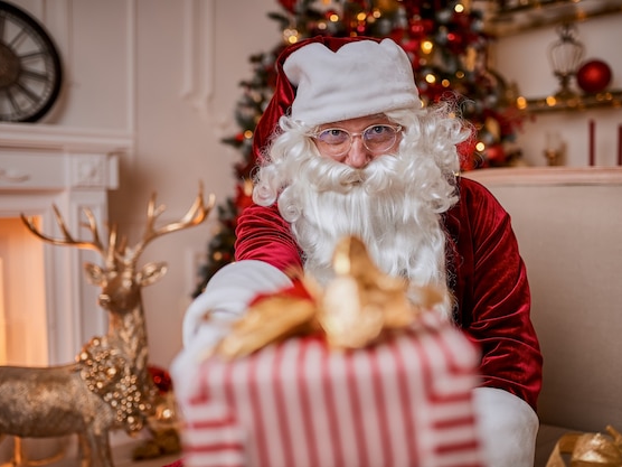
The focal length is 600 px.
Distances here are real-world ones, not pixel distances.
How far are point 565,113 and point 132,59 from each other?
7.71 feet

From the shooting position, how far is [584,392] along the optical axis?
163cm

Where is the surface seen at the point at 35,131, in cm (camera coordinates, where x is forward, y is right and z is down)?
(236, -107, -40)

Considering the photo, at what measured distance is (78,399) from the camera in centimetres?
183

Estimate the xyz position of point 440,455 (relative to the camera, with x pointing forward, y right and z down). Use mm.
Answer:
(599, 129, 222)

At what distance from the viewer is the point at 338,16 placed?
281cm

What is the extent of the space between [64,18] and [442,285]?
2.23m

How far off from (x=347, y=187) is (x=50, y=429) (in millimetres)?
1243

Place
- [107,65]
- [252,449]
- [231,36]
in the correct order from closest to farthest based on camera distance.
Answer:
[252,449] < [107,65] < [231,36]

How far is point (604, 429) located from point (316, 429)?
1.33m

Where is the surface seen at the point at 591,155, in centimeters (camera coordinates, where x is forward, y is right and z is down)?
(299, 141, -39)

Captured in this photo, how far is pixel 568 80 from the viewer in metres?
3.15

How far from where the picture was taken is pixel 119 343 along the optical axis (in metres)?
1.95

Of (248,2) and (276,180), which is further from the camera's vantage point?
(248,2)

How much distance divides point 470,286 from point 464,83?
181 centimetres

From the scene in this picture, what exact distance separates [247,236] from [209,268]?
2032 millimetres

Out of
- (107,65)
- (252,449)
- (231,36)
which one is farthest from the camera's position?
(231,36)

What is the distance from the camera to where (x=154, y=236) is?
219 cm

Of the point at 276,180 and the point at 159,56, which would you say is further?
the point at 159,56

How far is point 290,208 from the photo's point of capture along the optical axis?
1276 millimetres

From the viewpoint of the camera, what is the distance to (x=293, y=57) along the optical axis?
4.26 ft

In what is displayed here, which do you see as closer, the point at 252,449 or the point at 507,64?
the point at 252,449

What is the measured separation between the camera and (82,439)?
189cm
